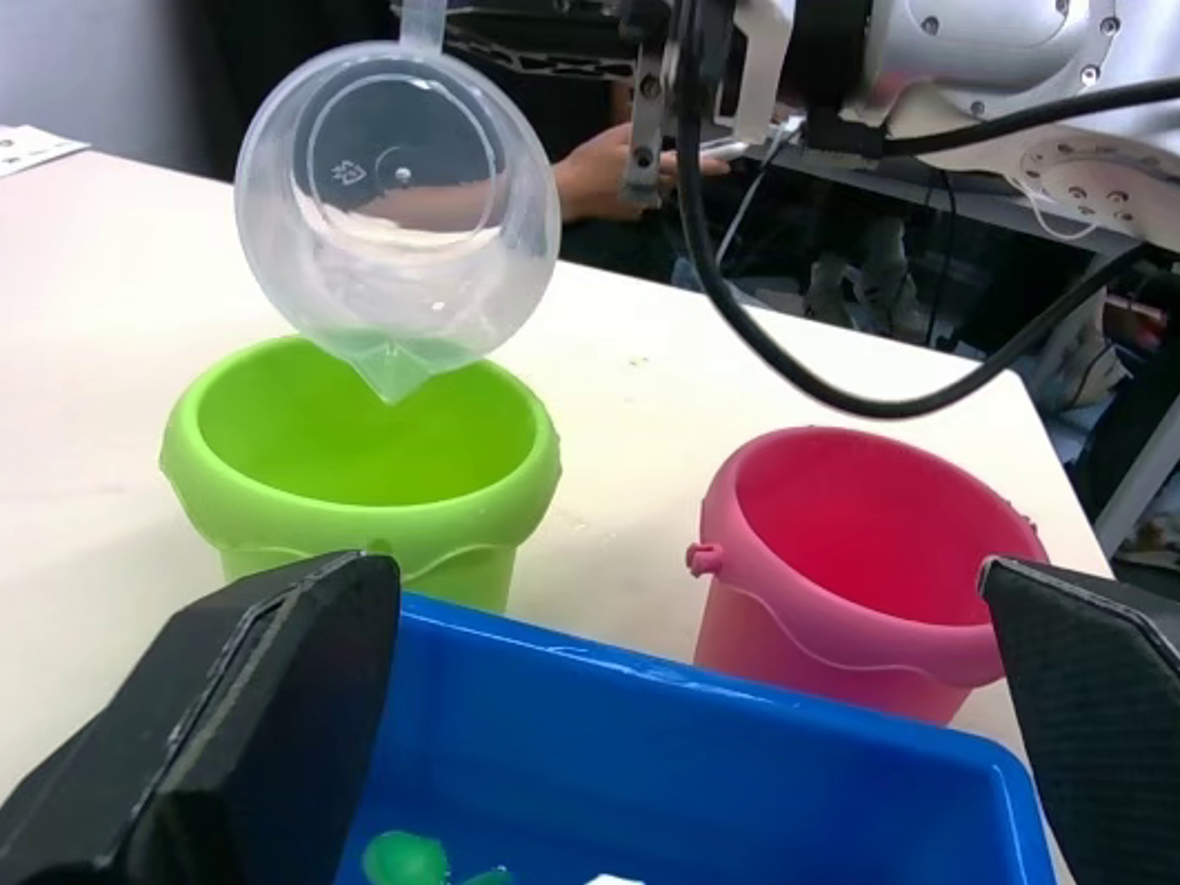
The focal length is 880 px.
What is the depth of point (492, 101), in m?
0.245
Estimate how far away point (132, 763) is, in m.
0.057
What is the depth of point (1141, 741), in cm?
6.9
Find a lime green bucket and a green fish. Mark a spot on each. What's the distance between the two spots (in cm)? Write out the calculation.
Lime green bucket: at (265, 490), depth ≈ 24.9 cm
Green fish: at (405, 866), depth ≈ 22.2 cm
Gap in the image plane ≈ 10.8 cm
Depth gap = 24.9 - 22.2 = 2.7 cm
Total distance = √(gap in the image plane² + depth gap²) = √(10.8² + 2.7²) = 11.1 cm
